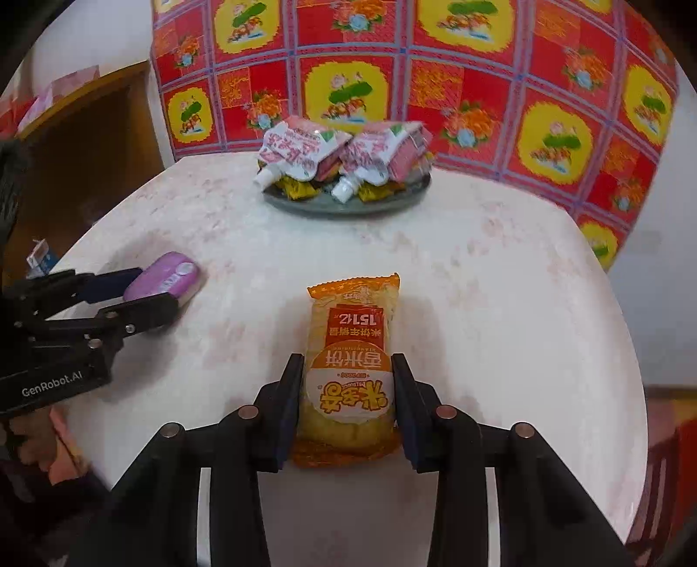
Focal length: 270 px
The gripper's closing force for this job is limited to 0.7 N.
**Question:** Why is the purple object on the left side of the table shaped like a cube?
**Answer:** The purple object is not a cube; it has a rounded, oblong shape.

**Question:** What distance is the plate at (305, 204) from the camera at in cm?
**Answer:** I'd say 20.0 centimeters.

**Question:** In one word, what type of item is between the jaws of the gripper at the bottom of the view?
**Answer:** Packet

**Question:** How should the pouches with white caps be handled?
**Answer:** They should be grasped gently by the body, without squeezing hard or twisting the caps.

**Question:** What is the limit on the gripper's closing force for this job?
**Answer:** 0.7 N

